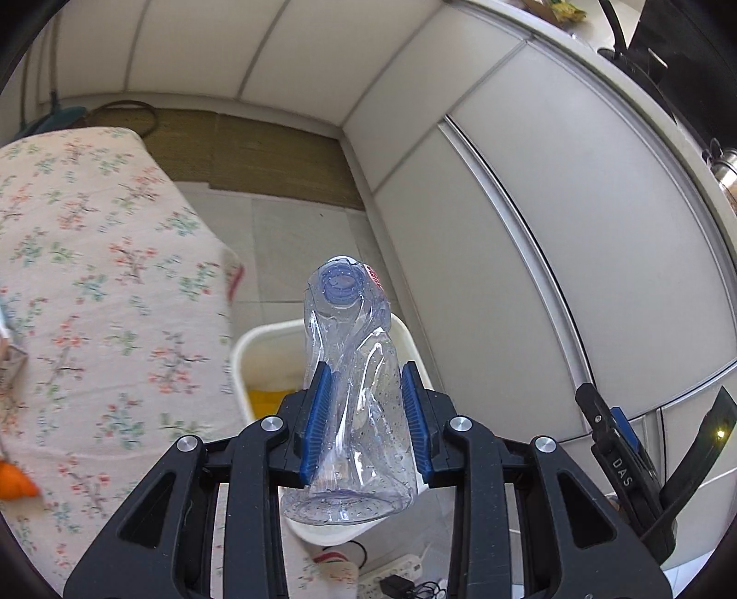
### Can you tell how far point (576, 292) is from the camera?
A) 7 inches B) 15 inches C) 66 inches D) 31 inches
B

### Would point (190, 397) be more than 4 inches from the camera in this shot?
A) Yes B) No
A

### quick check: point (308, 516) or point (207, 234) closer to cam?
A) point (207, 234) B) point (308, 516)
B

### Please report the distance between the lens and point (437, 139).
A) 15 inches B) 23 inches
B

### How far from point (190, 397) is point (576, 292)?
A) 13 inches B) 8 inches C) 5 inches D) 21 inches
D

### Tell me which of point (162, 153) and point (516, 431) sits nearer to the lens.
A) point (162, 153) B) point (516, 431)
B

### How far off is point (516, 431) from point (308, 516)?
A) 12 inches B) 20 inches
B

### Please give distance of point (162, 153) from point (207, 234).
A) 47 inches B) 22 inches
B

